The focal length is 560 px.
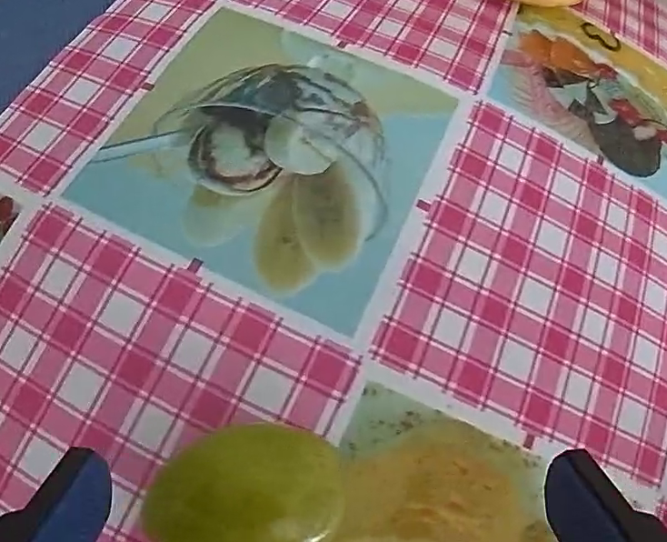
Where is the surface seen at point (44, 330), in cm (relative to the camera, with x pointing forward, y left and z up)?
(16.1, 9.2, -1.8)

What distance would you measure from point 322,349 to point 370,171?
0.233 feet

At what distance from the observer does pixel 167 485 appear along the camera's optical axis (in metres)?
0.12

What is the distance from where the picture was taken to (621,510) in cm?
8.2

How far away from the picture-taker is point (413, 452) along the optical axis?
0.537 feet

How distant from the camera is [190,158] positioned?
19.6cm

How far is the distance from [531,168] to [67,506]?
0.20 m

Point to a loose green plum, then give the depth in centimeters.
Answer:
[246,512], 12.0 centimeters

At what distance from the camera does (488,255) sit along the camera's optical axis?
198mm

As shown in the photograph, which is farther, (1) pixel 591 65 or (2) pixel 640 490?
(1) pixel 591 65

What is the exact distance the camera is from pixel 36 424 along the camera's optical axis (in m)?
0.15

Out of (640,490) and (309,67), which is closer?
(640,490)

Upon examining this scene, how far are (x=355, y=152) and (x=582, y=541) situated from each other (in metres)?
0.16

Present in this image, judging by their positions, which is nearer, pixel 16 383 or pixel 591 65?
pixel 16 383

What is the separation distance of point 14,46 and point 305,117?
0.463 ft

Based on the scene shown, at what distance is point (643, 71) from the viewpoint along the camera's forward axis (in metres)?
0.27

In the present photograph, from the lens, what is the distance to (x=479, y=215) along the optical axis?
0.669ft

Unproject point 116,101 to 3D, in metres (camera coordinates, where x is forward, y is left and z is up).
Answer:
(0.203, 0.085, 0.068)
